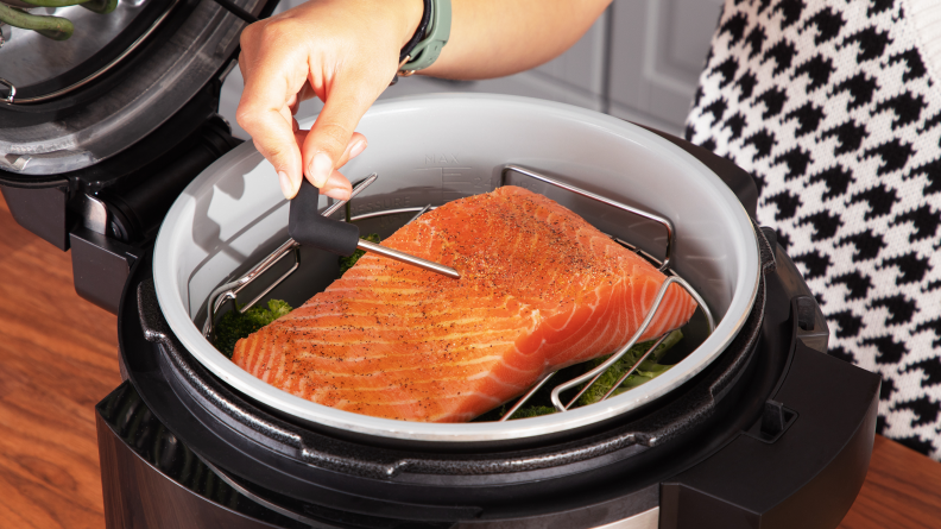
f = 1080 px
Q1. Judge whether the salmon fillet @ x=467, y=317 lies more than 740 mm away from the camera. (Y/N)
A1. N.

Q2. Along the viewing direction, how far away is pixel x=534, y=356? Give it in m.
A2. 0.451 m.

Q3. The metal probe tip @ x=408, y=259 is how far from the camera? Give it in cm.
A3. 45.1 cm.

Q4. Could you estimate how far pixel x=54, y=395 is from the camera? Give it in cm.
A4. 51.7 cm.

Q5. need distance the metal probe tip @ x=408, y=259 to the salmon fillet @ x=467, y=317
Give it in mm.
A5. 35 mm.

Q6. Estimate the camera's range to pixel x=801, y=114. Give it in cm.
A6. 61.0 cm.

